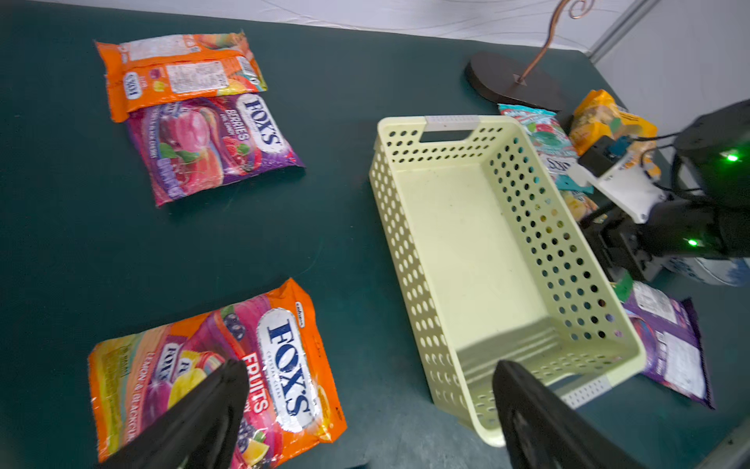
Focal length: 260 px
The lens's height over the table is 28.7 centimetres.
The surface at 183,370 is 2.7 centimetres above the table.
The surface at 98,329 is 0.0 centimetres above the table.
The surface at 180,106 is 2.5 centimetres above the table.
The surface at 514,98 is 2.3 centimetres above the table.
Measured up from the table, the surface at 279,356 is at 2.7 centimetres.
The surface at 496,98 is 1.6 centimetres above the table.
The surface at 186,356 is 2.5 centimetres above the table.
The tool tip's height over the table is 18.2 centimetres.
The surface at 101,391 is 1.9 centimetres above the table.
